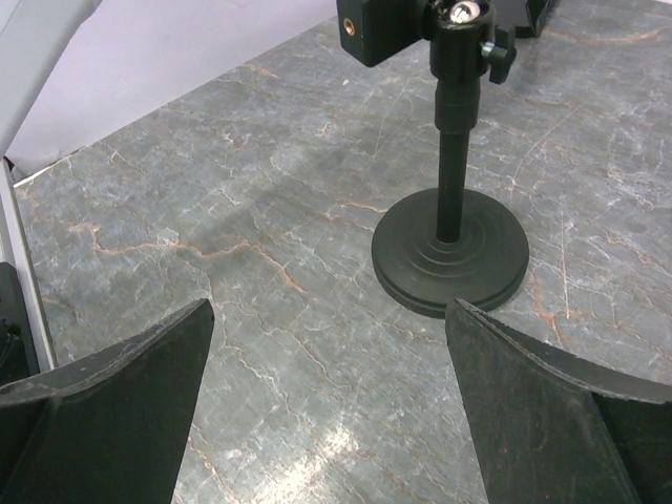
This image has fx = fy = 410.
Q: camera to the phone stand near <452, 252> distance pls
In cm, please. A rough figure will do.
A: Maybe 29 cm.
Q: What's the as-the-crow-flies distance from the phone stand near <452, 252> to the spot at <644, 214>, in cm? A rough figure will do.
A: Roughly 15 cm.
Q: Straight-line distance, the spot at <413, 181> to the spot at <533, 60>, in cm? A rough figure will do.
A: approx 22 cm
